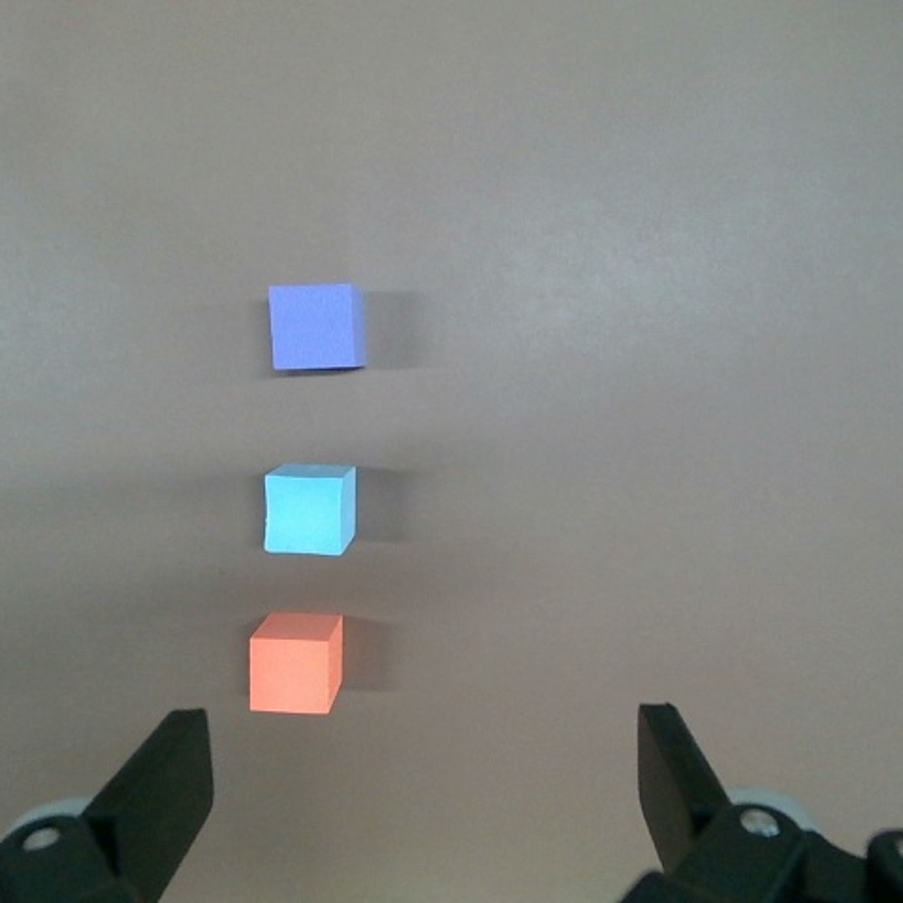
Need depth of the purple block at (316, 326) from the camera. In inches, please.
approx. 20.6 inches

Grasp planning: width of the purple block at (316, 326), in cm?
approx. 6.6 centimeters

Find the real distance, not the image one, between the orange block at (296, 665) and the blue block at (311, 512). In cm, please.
approx. 12.4 centimeters

